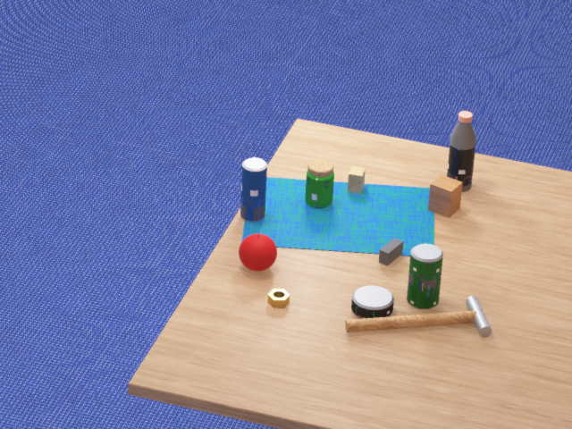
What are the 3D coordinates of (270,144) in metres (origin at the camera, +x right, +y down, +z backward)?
(-0.044, -0.199, -6.787)

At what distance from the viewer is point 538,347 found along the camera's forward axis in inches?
187.99

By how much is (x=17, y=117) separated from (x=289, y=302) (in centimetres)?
218.1

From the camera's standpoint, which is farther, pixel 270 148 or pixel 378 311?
pixel 270 148

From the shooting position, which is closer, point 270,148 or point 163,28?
point 270,148

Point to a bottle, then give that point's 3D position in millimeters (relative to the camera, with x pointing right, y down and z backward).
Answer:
[462,151], at (385, -137, -5209)

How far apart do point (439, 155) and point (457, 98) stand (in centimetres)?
168.5

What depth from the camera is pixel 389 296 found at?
15.890ft

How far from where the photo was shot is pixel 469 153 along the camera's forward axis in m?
5.216

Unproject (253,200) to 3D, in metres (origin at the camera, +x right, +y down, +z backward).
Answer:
(-0.069, -0.029, -5.086)

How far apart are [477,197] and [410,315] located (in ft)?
1.747

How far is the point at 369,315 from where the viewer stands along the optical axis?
481.6cm

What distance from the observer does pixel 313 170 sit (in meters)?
5.131

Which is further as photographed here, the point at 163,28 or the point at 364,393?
the point at 163,28

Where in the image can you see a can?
(372, 302)

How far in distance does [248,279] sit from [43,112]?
2.090 m

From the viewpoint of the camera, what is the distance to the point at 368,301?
15.826 ft

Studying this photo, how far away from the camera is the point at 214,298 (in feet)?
15.988

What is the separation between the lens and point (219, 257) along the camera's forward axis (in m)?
5.000
